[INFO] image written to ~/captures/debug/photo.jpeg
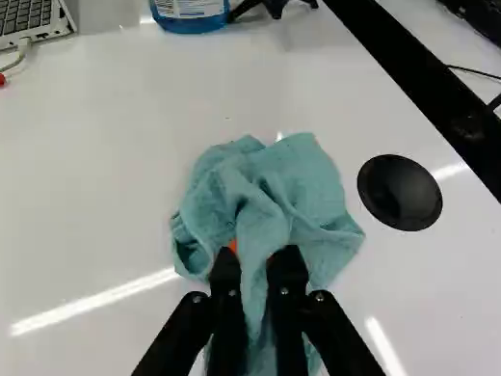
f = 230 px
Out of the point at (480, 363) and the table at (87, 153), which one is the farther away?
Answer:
table at (87, 153)
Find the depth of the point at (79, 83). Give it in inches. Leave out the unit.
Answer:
11.9
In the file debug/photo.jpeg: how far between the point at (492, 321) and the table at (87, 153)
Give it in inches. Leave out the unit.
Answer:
16.5
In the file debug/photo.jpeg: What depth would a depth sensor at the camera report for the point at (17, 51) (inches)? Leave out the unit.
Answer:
13.0
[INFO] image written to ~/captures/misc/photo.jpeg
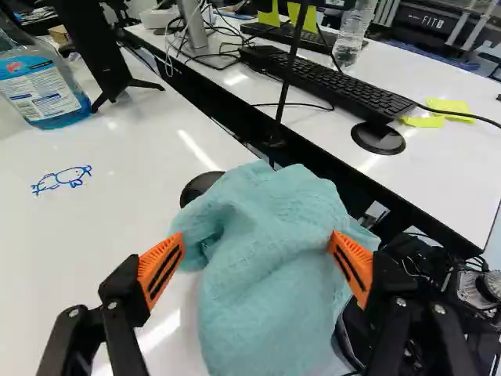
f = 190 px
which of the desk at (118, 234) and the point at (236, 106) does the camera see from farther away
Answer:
point at (236, 106)
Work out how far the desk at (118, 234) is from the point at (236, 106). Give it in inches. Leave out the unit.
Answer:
13.0
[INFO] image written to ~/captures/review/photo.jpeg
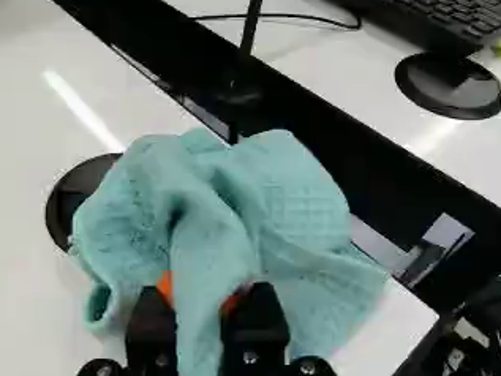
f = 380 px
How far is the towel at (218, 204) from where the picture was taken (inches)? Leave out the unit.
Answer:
5.9
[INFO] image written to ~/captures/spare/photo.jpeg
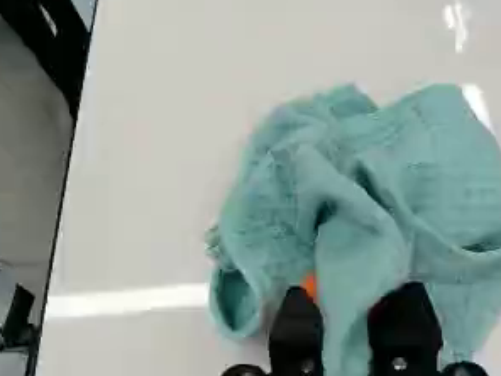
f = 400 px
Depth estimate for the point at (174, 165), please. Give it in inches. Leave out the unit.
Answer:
9.9
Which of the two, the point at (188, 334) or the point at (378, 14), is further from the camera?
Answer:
point at (378, 14)
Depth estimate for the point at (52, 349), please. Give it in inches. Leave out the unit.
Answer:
8.6
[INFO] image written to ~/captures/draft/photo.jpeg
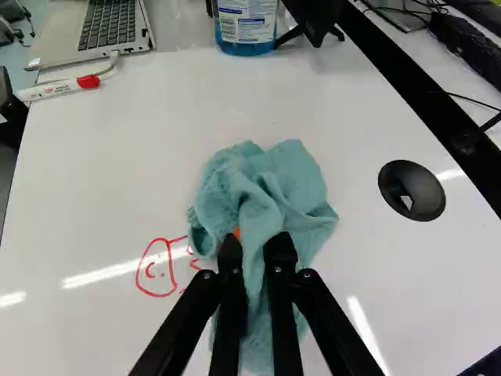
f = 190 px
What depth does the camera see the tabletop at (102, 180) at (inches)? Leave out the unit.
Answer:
9.1
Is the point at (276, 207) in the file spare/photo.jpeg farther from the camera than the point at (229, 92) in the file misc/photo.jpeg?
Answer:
No
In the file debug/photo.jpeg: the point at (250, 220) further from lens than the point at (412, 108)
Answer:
No
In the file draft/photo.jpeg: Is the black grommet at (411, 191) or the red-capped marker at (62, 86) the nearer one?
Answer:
black grommet
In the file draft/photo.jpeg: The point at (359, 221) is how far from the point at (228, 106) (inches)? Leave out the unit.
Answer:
9.8
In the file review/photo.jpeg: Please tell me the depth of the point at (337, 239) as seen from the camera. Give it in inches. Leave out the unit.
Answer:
8.0
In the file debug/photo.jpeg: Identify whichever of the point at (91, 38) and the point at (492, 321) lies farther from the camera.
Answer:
point at (91, 38)
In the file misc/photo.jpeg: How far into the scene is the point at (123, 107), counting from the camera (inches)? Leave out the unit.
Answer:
15.3
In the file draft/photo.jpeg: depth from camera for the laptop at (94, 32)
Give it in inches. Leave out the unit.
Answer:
13.3
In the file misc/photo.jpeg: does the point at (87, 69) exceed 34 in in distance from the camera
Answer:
No
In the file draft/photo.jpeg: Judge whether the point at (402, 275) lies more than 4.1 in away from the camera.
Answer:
Yes
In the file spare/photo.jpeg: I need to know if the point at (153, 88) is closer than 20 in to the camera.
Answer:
Yes
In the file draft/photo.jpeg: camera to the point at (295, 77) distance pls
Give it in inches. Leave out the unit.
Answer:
12.9
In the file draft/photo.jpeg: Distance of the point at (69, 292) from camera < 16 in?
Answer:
Yes
